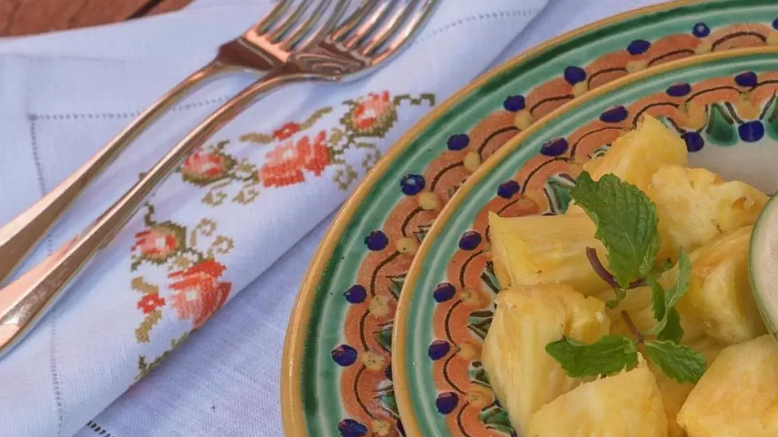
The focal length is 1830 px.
Question: Need the closer of the surface at x=6, y=75 and the green mint leaf @ x=621, y=224 to the camera.
Answer: the green mint leaf @ x=621, y=224

Question: In this image, which is closer: the surface at x=410, y=100 or the surface at x=10, y=426?
Answer: the surface at x=10, y=426

Question: The green mint leaf @ x=621, y=224 is how far from the surface at x=474, y=144? Answer in inches.
Answer: around 3.9 inches

Question: For this image, determine the depth of the surface at x=474, y=144. Answer in inches.
Answer: around 24.2 inches

Question: Quick check: how far is the surface at x=10, y=426 from the surface at x=6, y=75? Answer in inches.
Answer: around 6.6 inches

